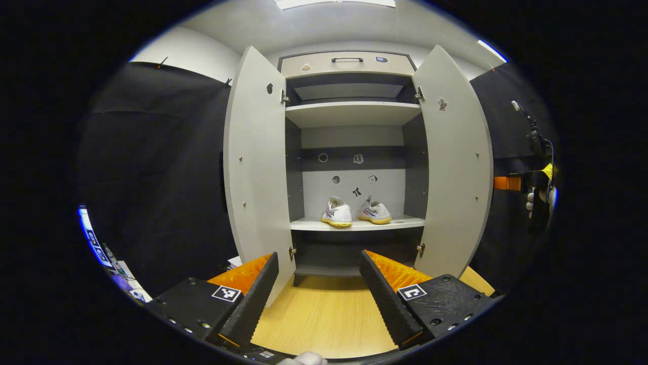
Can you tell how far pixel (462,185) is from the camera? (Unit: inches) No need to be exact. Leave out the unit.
10

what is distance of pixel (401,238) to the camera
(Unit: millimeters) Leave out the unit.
626

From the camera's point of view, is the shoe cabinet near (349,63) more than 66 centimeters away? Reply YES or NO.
NO

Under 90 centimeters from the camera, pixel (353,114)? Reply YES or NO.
YES

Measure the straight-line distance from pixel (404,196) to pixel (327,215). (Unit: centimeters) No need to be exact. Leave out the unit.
40

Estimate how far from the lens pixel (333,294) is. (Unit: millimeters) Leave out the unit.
460

